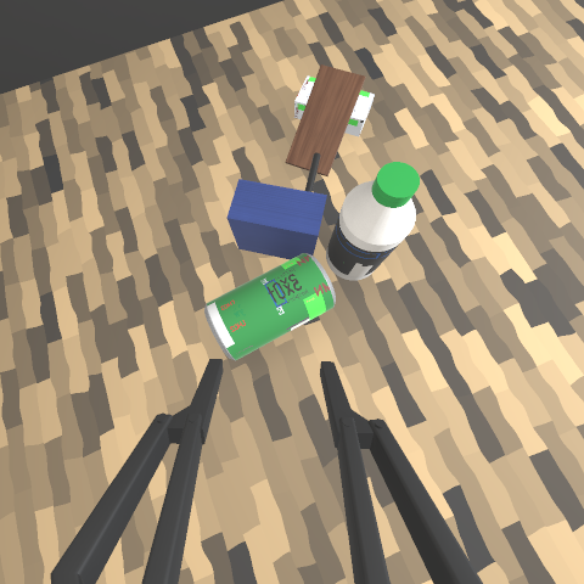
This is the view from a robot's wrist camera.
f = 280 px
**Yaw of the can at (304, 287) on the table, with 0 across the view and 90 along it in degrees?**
around 29 deg

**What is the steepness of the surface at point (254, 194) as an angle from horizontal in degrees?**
around 0 deg

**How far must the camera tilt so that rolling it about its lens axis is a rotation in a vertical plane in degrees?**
around 75 deg

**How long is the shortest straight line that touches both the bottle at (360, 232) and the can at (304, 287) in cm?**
around 2.5 cm

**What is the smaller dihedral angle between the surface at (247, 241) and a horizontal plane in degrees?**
around 90 deg

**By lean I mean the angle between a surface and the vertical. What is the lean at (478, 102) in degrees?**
around 90 deg

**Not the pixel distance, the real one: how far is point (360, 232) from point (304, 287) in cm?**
around 6.9 cm

